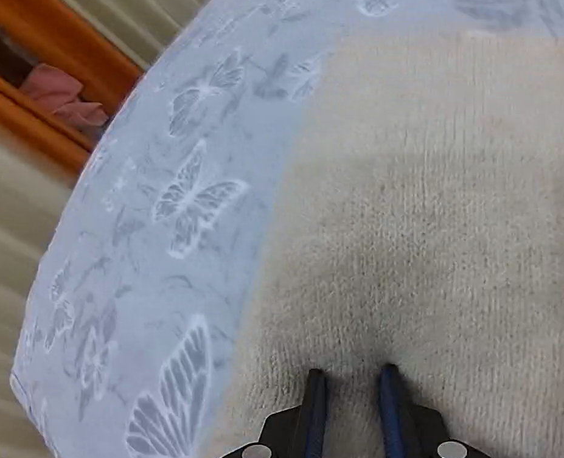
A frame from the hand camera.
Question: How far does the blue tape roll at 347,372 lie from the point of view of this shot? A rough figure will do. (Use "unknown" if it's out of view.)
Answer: unknown

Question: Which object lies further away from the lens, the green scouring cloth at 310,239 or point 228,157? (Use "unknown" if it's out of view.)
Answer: unknown

Question: What's the distance from my viewpoint to point 135,266? A rough figure will do.
Answer: 31 cm

Question: Is there a cream knitted sweater in view? Write 1 for yes and 0 for no.
Answer: 1

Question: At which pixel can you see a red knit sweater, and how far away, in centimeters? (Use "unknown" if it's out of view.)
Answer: unknown

